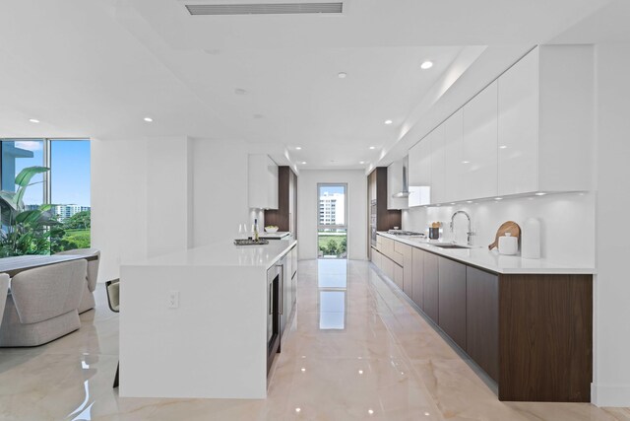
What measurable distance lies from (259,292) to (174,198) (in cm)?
417

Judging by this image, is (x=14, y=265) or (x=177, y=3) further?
(x=14, y=265)

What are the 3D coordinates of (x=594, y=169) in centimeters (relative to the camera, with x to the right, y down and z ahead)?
(183, -27, 207)

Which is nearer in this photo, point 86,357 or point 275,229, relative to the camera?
point 86,357

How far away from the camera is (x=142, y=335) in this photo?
215 centimetres

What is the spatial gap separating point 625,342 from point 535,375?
60cm

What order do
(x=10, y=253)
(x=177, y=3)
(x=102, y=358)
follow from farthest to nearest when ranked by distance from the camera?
(x=10, y=253), (x=102, y=358), (x=177, y=3)

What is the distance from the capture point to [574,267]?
205 centimetres

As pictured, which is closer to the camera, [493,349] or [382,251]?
[493,349]

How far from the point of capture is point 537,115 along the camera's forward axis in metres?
2.13

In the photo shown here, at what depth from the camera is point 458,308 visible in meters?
2.71

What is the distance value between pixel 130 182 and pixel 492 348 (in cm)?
615

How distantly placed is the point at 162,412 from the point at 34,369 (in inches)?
57.1

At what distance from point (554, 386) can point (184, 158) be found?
568 centimetres

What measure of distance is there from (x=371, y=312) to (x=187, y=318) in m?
2.49

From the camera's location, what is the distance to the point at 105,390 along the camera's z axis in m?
2.21

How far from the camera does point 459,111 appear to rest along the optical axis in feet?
11.1

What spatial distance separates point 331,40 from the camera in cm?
202

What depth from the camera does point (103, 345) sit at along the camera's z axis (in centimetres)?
302

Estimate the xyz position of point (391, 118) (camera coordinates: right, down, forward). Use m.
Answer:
(1.07, -1.29, 4.45)

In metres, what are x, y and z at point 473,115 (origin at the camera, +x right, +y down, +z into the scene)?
(1.52, -0.90, 3.02)

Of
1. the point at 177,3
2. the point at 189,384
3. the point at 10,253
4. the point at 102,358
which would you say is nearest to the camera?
the point at 177,3

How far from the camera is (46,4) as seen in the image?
2146mm
